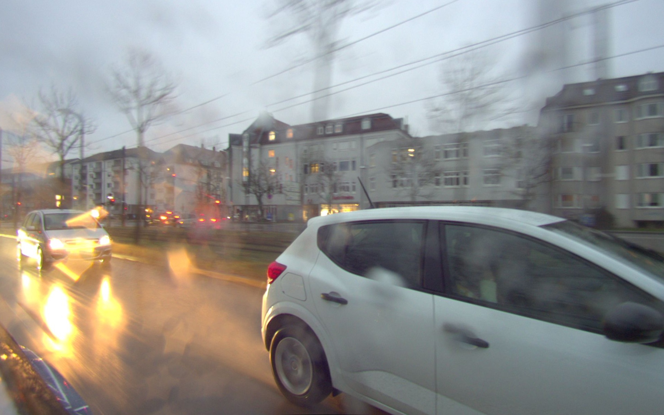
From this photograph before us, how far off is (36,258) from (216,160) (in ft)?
58.8

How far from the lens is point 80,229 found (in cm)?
1045

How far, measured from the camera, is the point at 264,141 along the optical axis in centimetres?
6412

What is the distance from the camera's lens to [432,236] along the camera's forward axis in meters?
2.11

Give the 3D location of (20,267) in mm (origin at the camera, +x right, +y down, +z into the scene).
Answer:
(-8753, 1710, 9863)

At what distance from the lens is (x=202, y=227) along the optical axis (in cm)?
3106

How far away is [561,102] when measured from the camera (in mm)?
4146

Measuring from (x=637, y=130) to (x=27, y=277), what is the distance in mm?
47667

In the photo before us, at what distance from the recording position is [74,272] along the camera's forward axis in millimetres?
10071

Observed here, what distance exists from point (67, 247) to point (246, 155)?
187 ft

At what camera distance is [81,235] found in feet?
34.0

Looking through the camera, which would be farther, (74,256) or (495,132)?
(495,132)

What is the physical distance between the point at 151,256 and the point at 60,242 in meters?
2.52

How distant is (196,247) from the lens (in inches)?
560

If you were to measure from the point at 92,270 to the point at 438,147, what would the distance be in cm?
4035

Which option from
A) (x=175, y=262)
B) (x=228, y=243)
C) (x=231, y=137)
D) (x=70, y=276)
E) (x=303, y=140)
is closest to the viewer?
(x=175, y=262)

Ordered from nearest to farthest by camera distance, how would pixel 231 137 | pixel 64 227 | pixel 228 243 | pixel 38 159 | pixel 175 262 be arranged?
pixel 175 262 < pixel 64 227 < pixel 228 243 < pixel 38 159 < pixel 231 137

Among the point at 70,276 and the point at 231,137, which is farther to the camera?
the point at 231,137

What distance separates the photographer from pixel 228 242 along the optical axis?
650 inches

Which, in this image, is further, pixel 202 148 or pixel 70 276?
pixel 202 148

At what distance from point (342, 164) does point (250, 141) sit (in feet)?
62.0

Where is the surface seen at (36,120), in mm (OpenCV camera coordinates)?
(-15133, -4339, 18009)

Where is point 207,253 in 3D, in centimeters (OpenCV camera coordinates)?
(-384, 149, 1112)
